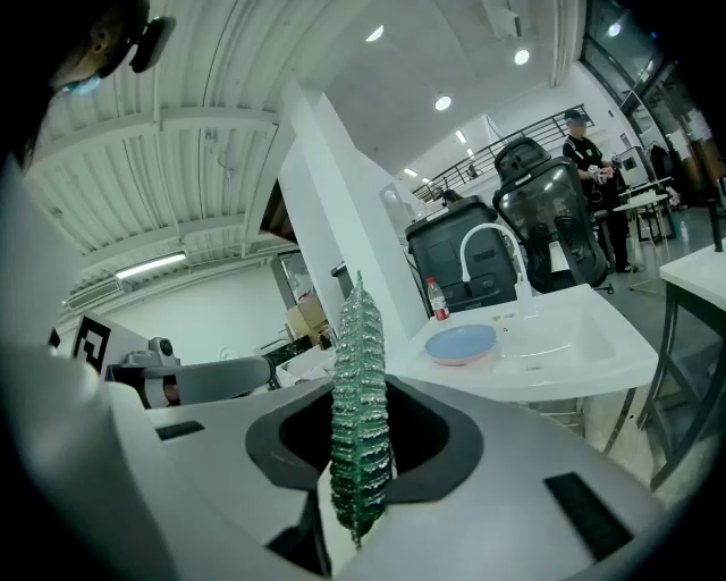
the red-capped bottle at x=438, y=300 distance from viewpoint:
2.3 feet.
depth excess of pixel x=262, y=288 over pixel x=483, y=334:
10.1 feet.
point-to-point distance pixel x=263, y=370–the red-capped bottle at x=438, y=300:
2.3 feet.
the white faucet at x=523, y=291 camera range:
1.6 feet.
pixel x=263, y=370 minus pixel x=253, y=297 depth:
-10.9 feet.
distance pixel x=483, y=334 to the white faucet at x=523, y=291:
0.7 feet.
